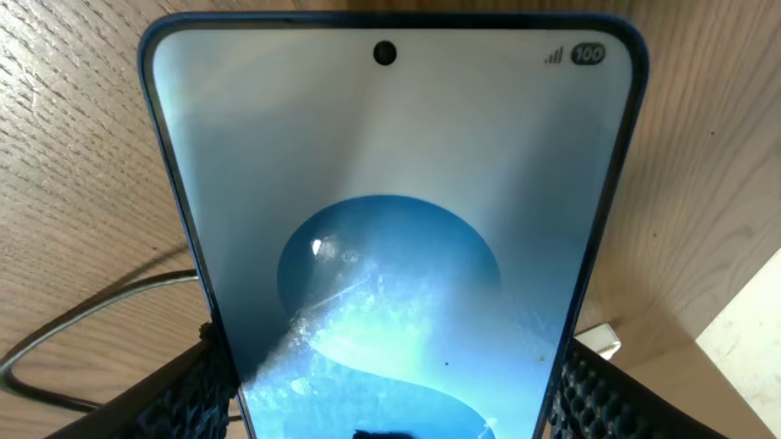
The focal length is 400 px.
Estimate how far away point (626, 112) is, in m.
0.06
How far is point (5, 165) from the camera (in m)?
0.12
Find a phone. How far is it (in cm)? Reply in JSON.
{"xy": [394, 145], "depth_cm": 6.6}
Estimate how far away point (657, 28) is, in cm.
15.3
